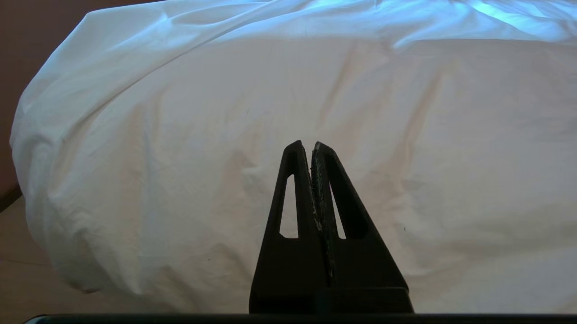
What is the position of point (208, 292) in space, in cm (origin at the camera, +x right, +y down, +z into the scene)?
(-8.7, 14.2, 31.9)

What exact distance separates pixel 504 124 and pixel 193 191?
1.100ft

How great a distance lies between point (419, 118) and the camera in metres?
0.320

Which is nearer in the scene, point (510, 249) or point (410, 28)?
point (510, 249)

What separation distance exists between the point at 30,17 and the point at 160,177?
1108 mm

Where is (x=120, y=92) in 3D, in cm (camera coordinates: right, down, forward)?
(-20.5, -8.6, 35.4)

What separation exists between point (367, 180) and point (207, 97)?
0.658ft

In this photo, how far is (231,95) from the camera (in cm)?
33.7

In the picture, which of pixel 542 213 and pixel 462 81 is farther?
pixel 462 81

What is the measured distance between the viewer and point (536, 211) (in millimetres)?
259

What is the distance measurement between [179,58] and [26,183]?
0.248 metres

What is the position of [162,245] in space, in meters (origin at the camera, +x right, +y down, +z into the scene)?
(-0.136, 0.088, 0.313)

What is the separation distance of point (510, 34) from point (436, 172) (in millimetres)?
370

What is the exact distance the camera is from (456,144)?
300mm

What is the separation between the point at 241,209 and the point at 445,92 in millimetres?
269

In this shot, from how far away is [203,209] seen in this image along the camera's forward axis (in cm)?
30.2

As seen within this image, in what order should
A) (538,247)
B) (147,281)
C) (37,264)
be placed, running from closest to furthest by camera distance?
(538,247), (147,281), (37,264)

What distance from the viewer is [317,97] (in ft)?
1.109

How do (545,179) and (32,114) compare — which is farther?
(32,114)

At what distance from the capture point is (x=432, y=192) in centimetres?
28.5

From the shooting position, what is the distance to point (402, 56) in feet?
1.279

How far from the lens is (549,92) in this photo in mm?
329

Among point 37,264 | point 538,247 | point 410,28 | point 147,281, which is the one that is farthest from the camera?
point 37,264
